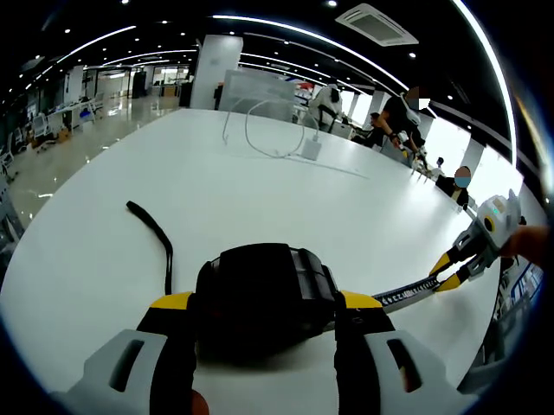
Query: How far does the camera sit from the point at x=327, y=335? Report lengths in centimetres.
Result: 13.5
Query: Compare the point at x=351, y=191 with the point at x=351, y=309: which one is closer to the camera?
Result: point at x=351, y=309
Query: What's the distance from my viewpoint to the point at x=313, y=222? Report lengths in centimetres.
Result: 26.8
